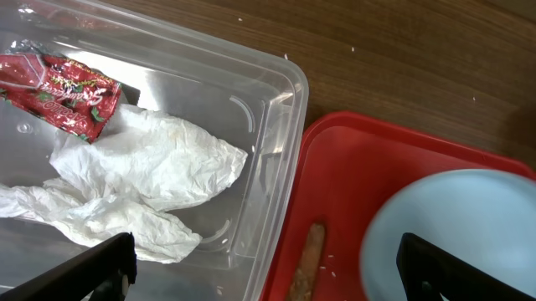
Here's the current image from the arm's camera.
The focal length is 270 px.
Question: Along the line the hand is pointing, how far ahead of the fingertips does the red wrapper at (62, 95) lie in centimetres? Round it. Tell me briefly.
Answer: The red wrapper at (62, 95) is 15cm ahead.

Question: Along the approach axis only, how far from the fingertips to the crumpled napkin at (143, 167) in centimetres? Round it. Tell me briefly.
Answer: About 13cm, forward only.

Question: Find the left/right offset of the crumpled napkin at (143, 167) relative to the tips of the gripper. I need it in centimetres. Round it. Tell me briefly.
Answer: Roughly 10cm to the left for the crumpled napkin at (143, 167).

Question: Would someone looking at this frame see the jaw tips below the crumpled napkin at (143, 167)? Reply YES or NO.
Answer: YES.

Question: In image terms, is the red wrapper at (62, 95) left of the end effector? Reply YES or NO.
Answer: YES

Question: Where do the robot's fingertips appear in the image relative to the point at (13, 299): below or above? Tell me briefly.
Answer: In the image, the robot's fingertips are above the point at (13, 299).

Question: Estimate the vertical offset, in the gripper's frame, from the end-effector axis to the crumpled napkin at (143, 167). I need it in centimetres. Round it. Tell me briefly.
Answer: You'd move 4cm down.

